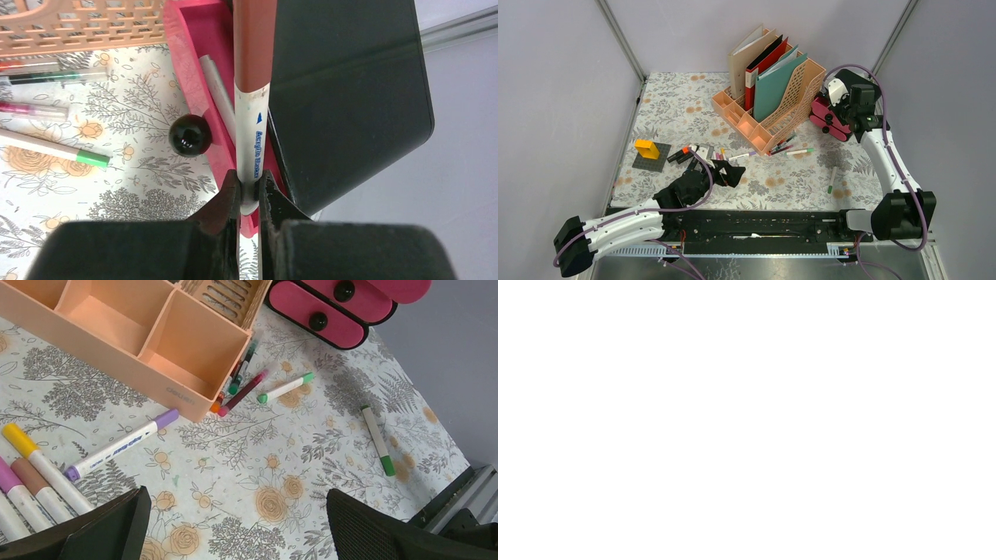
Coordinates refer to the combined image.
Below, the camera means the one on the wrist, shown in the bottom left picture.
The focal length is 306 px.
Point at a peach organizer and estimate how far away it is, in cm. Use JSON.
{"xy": [173, 359], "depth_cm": 35.2}
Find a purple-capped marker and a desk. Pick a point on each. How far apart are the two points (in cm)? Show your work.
Purple-capped marker: at (122, 445), depth ≈ 27.4 cm
Desk: at (336, 457), depth ≈ 42.1 cm
Gap in the image plane ≈ 24.0 cm
Depth gap = 42.1 - 27.4 = 14.7 cm
Straight-line distance = √(gap in the image plane² + depth gap²) = √(24.0² + 14.7²) = 28.1 cm
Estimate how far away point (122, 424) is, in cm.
29.5
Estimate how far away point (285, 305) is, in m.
0.495
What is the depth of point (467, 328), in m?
0.605
